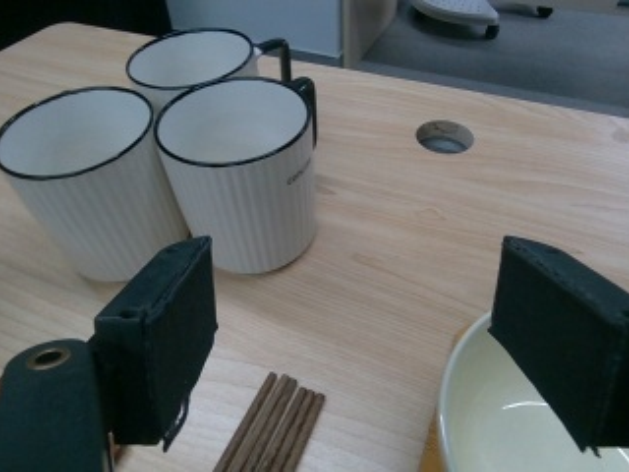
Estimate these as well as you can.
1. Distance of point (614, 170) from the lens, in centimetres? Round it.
34 cm
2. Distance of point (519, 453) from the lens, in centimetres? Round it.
20 cm
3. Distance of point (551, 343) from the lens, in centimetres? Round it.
8 cm
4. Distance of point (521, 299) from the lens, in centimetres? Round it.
9 cm
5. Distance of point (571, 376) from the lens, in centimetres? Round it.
7 cm
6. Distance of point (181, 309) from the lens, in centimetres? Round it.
7 cm
